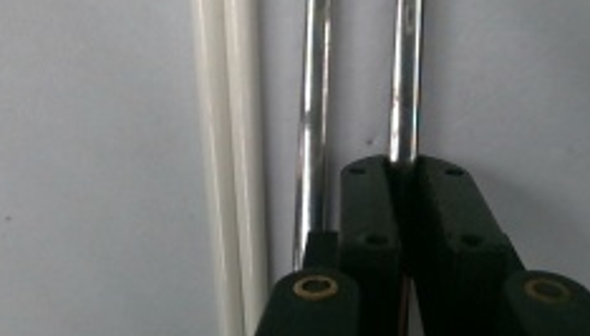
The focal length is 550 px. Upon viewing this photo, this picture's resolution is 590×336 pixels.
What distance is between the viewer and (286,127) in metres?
0.103

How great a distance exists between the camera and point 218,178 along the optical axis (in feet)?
0.349

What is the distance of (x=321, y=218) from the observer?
0.342 feet

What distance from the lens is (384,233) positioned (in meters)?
0.072

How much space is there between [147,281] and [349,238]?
57mm

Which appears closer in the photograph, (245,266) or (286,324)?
(286,324)

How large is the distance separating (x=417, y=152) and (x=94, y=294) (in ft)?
0.233

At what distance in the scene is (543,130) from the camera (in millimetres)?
95

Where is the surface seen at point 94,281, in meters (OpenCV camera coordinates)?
(-0.040, 0.023, 0.115)

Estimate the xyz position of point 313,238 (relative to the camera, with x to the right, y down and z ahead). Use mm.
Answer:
(3, 12, 94)

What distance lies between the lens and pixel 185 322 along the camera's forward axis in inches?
4.46

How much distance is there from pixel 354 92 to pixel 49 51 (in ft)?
0.192

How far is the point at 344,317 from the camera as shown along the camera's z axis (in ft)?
0.199

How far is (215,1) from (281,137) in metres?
0.027

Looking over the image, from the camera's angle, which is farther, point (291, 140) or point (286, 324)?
point (291, 140)

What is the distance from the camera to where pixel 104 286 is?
0.115m

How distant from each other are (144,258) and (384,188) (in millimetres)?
55

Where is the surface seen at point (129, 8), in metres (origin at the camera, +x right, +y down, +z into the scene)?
(-0.030, -0.030, 0.104)

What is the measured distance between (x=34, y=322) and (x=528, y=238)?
0.101 metres

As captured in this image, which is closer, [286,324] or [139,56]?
[286,324]

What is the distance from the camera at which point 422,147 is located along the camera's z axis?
0.096 m
